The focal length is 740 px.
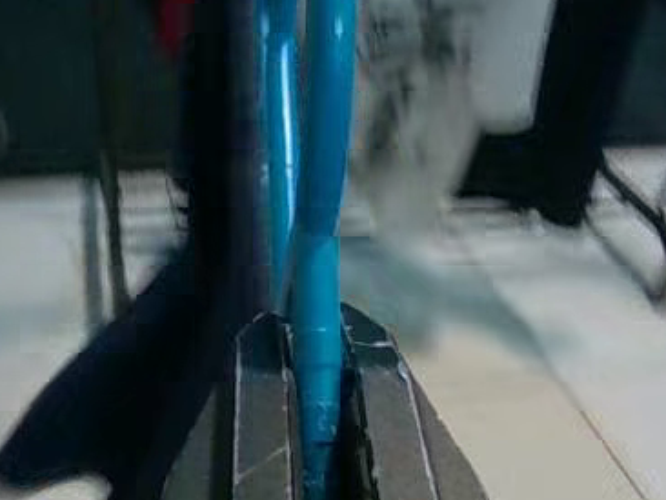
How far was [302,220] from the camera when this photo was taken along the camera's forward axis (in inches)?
3.81

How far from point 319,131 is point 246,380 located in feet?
0.109

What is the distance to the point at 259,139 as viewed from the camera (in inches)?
5.76

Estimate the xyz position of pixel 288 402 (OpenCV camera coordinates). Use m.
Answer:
(-0.005, 0.016, 0.079)

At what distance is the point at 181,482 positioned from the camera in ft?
0.240

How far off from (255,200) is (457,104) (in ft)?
2.963

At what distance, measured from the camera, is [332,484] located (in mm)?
80

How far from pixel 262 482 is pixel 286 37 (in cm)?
9.1

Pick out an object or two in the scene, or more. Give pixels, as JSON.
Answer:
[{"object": "blue hanger", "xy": [306, 111]}]

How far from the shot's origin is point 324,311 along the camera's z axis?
0.295 feet

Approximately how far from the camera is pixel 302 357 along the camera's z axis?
3.40 inches

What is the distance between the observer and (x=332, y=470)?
0.081 metres

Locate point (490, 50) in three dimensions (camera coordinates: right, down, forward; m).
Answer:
(0.198, -0.254, 0.955)

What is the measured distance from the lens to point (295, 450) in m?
0.074
